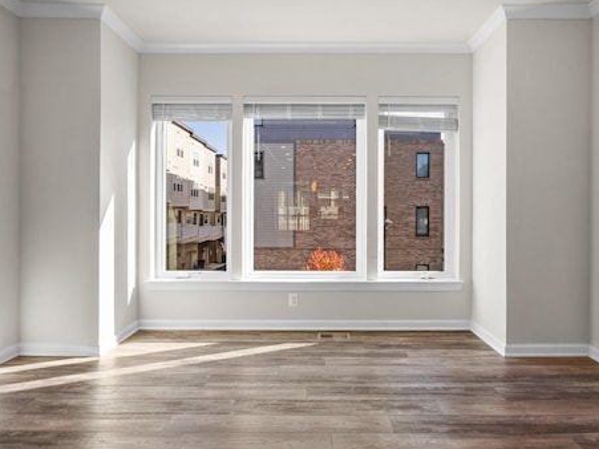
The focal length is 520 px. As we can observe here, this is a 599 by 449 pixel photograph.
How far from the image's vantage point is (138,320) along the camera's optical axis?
4.78 meters

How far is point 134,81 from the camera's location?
4.65 metres

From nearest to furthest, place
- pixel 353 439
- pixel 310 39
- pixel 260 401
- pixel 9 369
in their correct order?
pixel 353 439
pixel 260 401
pixel 9 369
pixel 310 39

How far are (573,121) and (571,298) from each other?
134cm

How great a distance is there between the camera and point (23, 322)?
4017 mm

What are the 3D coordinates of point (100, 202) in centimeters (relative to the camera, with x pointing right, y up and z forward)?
(-151, 17, 396)

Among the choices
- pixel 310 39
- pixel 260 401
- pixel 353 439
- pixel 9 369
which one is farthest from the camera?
pixel 310 39

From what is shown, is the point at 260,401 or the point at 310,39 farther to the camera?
the point at 310,39

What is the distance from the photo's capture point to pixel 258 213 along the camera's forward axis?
4949 mm

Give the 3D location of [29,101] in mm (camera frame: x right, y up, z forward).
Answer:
(-2031, 929, 3919)

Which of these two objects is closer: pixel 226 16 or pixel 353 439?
pixel 353 439

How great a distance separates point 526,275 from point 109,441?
3033 millimetres

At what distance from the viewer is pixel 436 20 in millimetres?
4011

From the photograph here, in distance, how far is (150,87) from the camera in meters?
4.73

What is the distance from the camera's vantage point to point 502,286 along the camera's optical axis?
3971mm

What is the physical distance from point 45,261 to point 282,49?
2646 mm

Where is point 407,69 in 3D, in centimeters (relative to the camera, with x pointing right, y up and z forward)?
(99, 142, 466)

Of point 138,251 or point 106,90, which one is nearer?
point 106,90

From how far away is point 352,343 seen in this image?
430cm

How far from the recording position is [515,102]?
3846 mm

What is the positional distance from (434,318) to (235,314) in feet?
5.97

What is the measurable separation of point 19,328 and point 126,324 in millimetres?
823

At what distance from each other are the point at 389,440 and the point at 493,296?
6.77 ft
